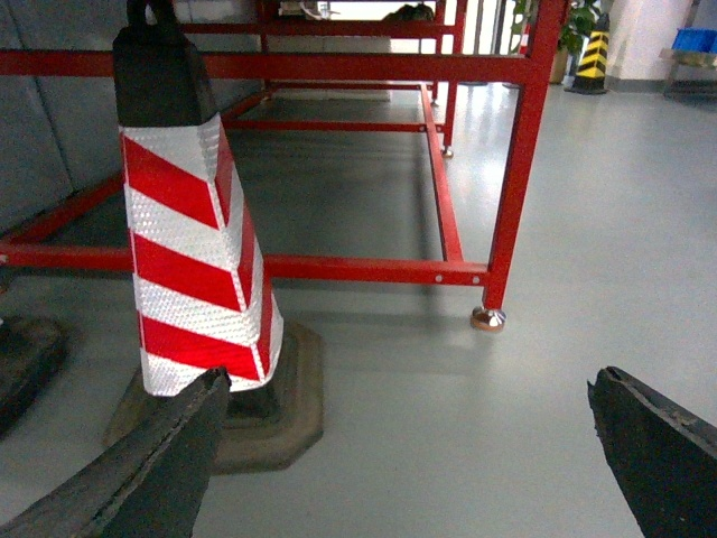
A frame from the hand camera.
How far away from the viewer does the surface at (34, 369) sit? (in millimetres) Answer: 858 mm
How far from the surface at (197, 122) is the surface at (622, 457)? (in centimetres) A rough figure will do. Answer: 61 cm
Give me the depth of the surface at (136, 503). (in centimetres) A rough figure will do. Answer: 7 cm
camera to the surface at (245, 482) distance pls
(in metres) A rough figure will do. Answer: 0.71 m
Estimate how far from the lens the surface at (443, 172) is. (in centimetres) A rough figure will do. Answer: 157 cm
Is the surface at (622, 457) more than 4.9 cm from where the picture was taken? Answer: yes
